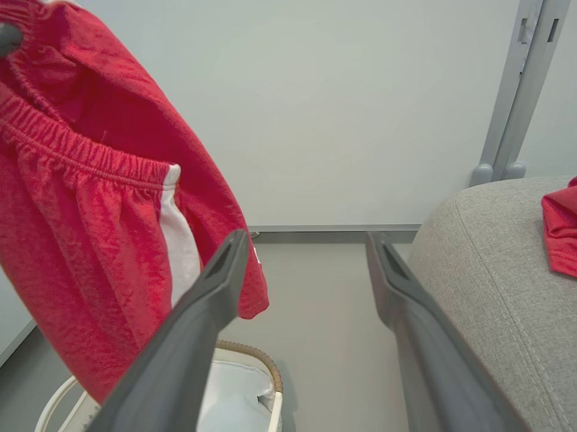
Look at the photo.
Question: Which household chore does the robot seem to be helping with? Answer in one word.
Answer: Laundry

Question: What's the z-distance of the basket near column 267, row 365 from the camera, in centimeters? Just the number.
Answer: 40.7

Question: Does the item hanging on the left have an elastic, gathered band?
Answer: Yes, it does.

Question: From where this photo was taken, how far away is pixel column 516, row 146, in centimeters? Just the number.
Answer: 56.8

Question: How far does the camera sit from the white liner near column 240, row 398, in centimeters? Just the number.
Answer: 45.2

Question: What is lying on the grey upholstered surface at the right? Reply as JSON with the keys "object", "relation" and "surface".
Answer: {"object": "red cloth", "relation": "on", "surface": "grey upholstered seat"}

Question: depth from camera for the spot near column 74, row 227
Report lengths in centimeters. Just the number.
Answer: 15.8

